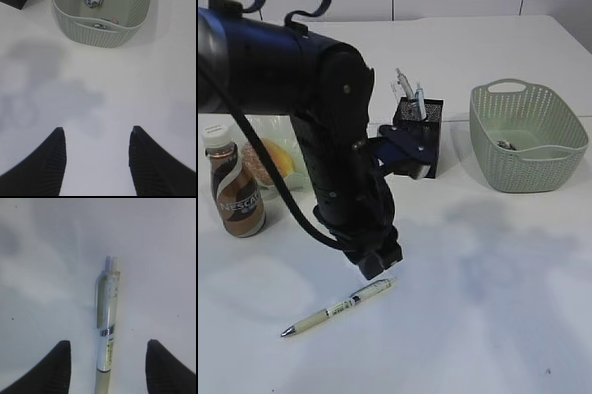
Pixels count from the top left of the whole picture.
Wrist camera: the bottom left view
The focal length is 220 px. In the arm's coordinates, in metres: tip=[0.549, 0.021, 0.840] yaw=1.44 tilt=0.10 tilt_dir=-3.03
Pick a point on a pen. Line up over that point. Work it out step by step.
Pen: pixel (106, 337)
Spot straight below the gripper: (109, 320)
Gap right in the image ≈ -0.002 m
Gap up in the image ≈ -0.013 m
Image right, in the arm's axes = (cos(yaw), sin(yaw)) = (cos(1.44), sin(1.44)) = (0.130, 0.991)
Image up, in the arm's axes = (-sin(yaw), cos(yaw)) = (-0.991, 0.130)
Move = gap right × image right + gap up × image up = -0.002 × (0.130, 0.991) + (-0.013) × (-0.991, 0.130) = (0.013, -0.004) m
New position = tip + move = (0.549, 0.021) + (0.013, -0.004) = (0.562, 0.017) m
Length of the move = √(0.013² + (-0.004)²) = 0.014 m
Lined up already (within 0.02 m)? 0.014 < 0.02, so yes
